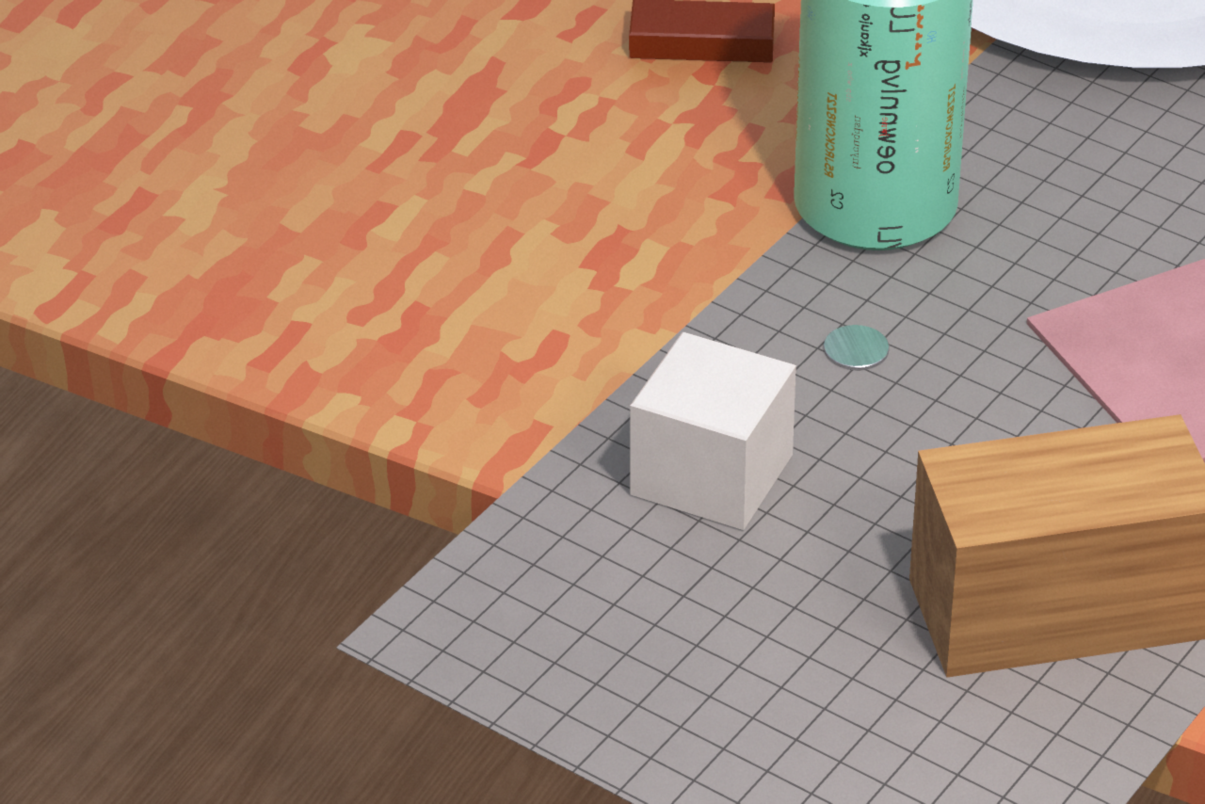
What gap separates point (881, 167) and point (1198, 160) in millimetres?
155

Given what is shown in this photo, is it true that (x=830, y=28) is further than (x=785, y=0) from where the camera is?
No

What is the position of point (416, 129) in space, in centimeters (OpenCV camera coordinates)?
(-7.6, -11.2, 143.3)

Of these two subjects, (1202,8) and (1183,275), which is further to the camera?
(1202,8)

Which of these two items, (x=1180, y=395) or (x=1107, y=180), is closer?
(x=1180, y=395)

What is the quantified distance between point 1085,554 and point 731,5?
39.4 cm

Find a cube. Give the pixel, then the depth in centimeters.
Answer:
(712,430), 122.4 centimeters

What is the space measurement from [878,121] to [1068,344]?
111 mm

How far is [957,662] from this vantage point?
1189mm

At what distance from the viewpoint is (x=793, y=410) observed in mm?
1263

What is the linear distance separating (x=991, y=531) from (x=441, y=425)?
23.5cm

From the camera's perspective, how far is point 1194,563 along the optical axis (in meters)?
1.180

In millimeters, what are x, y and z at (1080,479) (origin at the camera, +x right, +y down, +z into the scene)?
(161, 26, 1178)

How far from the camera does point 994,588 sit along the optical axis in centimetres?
116.9

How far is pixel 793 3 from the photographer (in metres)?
1.500

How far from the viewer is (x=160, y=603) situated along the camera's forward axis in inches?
97.63

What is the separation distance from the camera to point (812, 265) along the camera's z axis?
1363 millimetres

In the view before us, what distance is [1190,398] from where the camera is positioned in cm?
129.7
